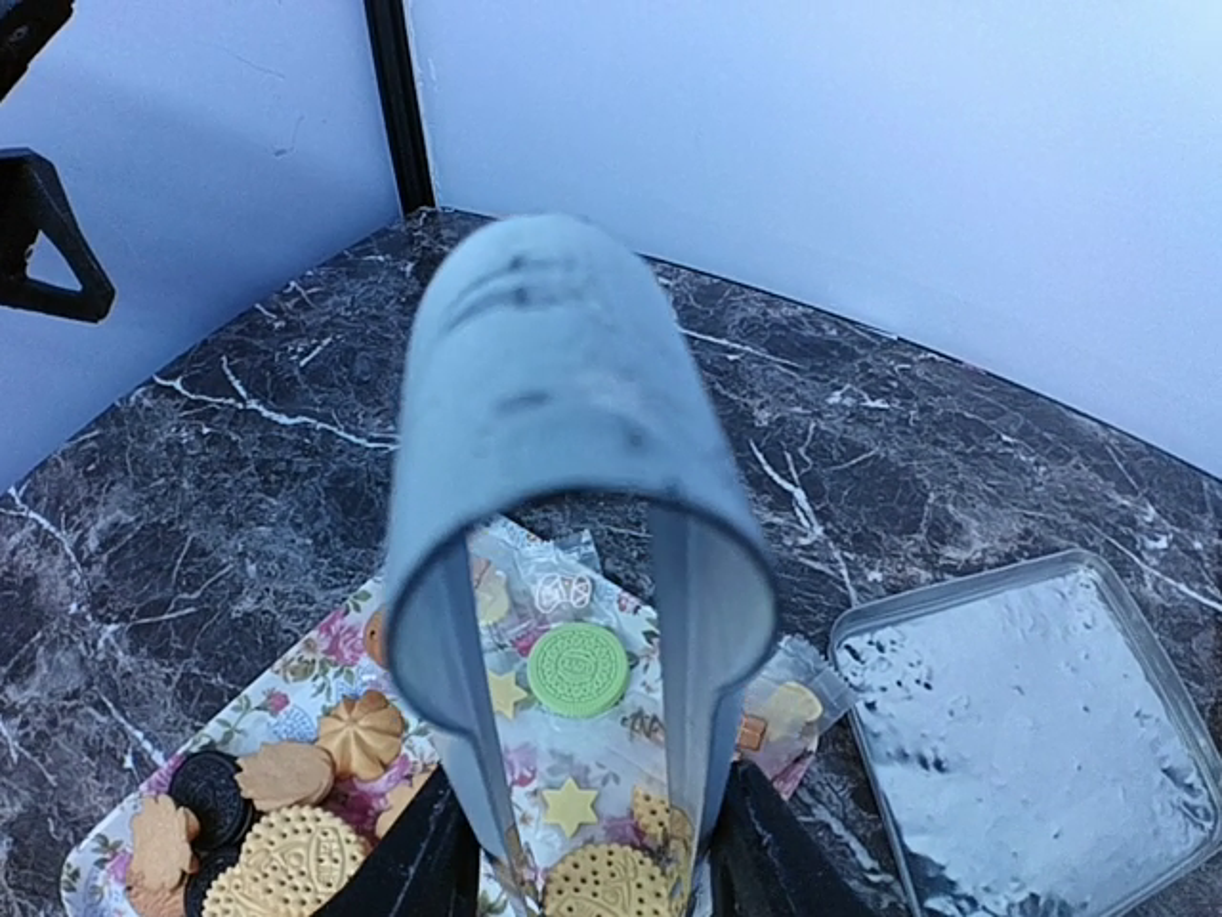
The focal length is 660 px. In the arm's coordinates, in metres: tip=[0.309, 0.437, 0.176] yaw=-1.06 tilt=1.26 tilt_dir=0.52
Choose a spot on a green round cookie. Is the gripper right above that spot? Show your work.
Green round cookie: at (579, 660)
Going straight down, the gripper lands at: (607, 913)
Offset right in the picture ≈ -0.011 m
Offset up in the picture ≈ 0.108 m
Picture right, in the arm's axes = (cos(yaw), sin(yaw)) = (cos(-1.06), sin(-1.06)) = (0.489, -0.872)
Picture up, in the arm's axes = (-sin(yaw), cos(yaw)) = (0.872, 0.489)
Move = offset right × picture right + offset up × picture up = -0.011 × (0.489, -0.872) + 0.108 × (0.872, 0.489) = (0.089, 0.062) m
New position = tip + move = (0.309, 0.437) + (0.089, 0.062) = (0.398, 0.499) m
Distance to move = √(0.089² + 0.062²) = 0.108 m
Lined up (within 0.02 m)? 0.108 ≥ 0.02, so no
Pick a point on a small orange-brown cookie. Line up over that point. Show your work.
Small orange-brown cookie: at (281, 774)
Going straight down, the gripper lands at: (607, 913)
Offset right in the picture ≈ -0.131 m
Offset up in the picture ≈ 0.042 m
Picture right, in the arm's axes = (cos(yaw), sin(yaw)) = (cos(-1.06), sin(-1.06)) = (0.489, -0.872)
Picture up, in the arm's axes = (-sin(yaw), cos(yaw)) = (0.872, 0.489)
Move = offset right × picture right + offset up × picture up = -0.131 × (0.489, -0.872) + 0.042 × (0.872, 0.489) = (-0.027, 0.135) m
New position = tip + move = (0.309, 0.437) + (-0.027, 0.135) = (0.282, 0.572) m
Distance to move = √((-0.027)² + 0.135²) = 0.138 m
Already lined up (within 0.02 m)? 0.138 ≥ 0.02, so no
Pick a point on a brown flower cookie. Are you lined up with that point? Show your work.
Brown flower cookie: at (163, 830)
Going straight down, the gripper lands at: (607, 913)
Offset right in the picture ≈ -0.180 m
Offset up in the picture ≈ 0.007 m
Picture right, in the arm's axes = (cos(yaw), sin(yaw)) = (cos(-1.06), sin(-1.06)) = (0.489, -0.872)
Picture up, in the arm's axes = (-sin(yaw), cos(yaw)) = (0.872, 0.489)
Move = offset right × picture right + offset up × picture up = -0.180 × (0.489, -0.872) + 0.007 × (0.872, 0.489) = (-0.082, 0.160) m
New position = tip + move = (0.309, 0.437) + (-0.082, 0.160) = (0.227, 0.597) m
Distance to move = √((-0.082)² + 0.160²) = 0.180 m
Lined up (within 0.02 m)? 0.180 ≥ 0.02, so no
